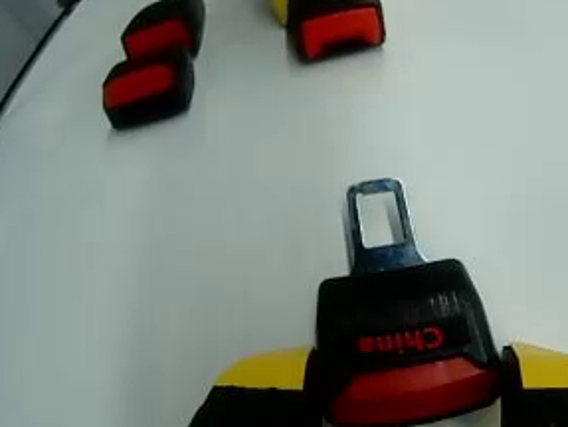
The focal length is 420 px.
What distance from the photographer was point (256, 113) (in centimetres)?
20.9

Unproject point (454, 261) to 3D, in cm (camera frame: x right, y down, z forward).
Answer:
(5.1, 1.6, 11.9)

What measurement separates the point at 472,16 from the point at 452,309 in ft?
0.672

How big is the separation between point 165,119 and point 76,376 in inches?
5.60

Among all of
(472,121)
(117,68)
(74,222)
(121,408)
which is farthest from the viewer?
(117,68)

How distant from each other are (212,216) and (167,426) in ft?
0.285

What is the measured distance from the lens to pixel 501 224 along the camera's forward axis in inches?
5.47

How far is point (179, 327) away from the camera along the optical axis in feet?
0.490

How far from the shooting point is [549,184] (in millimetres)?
142

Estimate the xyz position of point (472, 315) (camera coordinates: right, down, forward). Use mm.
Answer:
(50, 29, 104)

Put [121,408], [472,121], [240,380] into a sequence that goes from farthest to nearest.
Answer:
1. [472,121]
2. [121,408]
3. [240,380]

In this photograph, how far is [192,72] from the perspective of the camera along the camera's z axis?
23.1 centimetres

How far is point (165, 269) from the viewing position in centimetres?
16.6

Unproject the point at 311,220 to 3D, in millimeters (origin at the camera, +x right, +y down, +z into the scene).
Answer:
(11, 3, 162)

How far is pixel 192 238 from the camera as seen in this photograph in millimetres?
171

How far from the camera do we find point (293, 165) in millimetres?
182

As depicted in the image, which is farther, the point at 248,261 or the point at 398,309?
the point at 248,261

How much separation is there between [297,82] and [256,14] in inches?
3.88

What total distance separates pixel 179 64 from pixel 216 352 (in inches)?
5.95

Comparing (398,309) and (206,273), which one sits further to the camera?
(206,273)

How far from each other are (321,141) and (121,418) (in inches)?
5.67

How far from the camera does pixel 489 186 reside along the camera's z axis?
0.491 ft

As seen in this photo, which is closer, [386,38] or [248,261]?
[248,261]
